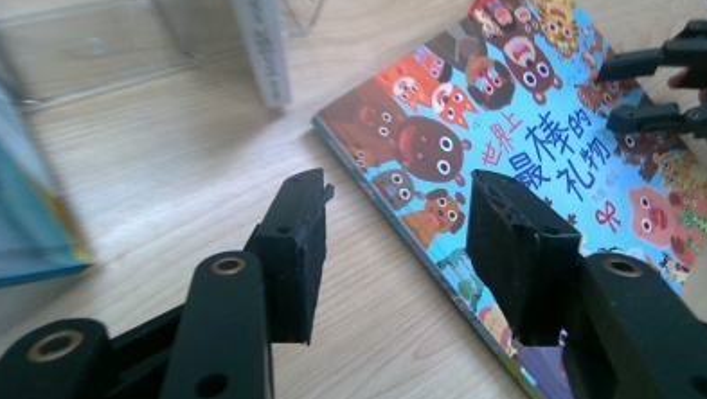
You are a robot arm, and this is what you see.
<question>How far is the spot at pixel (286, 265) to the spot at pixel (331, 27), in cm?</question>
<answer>About 22.5 cm.</answer>
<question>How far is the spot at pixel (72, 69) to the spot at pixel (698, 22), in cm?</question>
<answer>About 40.8 cm.</answer>
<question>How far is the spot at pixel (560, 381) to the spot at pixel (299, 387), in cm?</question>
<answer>About 15.1 cm.</answer>
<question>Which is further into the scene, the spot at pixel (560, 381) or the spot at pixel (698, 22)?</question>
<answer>That would be the spot at pixel (698, 22).</answer>
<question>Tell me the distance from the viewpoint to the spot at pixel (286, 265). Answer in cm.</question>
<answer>It's about 7.5 cm away.</answer>
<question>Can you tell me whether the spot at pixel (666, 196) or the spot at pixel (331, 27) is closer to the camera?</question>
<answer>The nearer one is the spot at pixel (331, 27).</answer>
